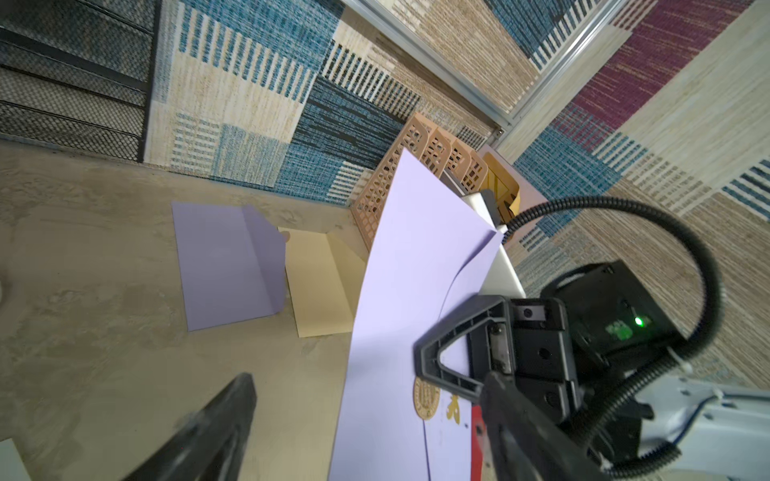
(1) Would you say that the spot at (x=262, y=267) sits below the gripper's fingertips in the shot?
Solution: no
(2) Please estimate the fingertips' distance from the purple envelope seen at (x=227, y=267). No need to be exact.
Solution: 16 inches
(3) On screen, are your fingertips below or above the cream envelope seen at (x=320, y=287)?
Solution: below
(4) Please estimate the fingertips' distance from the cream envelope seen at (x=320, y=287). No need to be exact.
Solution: 16 inches
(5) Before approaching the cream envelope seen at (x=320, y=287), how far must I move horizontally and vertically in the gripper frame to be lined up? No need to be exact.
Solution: 4 inches left; 9 inches down
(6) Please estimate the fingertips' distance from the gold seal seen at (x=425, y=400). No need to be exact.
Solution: 2 inches
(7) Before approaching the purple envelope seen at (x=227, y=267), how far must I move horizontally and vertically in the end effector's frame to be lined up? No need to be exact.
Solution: 9 inches left; 6 inches down
